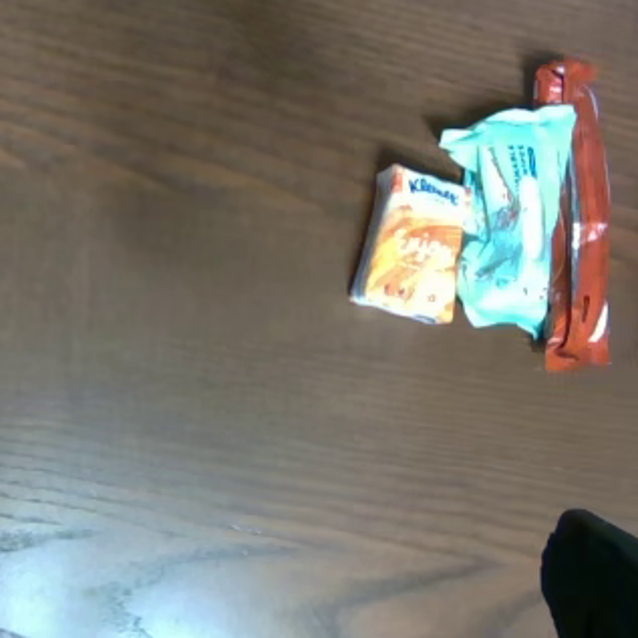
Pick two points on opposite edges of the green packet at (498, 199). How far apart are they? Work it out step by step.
Physical span ≈ 11.3 cm
Endpoints: (481, 325), (510, 112)
Span in pixels = √((510 - 481)² + (325 - 112)²) = 215 px
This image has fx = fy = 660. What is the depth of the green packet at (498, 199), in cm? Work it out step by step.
Distance from the camera = focal length × physical span / span in pixels = 660 × 11.3 / 215 = 34.7 cm
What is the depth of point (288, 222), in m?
0.359
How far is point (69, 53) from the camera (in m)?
0.348
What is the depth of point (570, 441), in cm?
37.5
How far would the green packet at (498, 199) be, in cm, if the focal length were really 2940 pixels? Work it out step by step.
Distance from the camera = focal length × physical span / span in pixels = 2940 × 11.3 / 215 = 154.5 cm
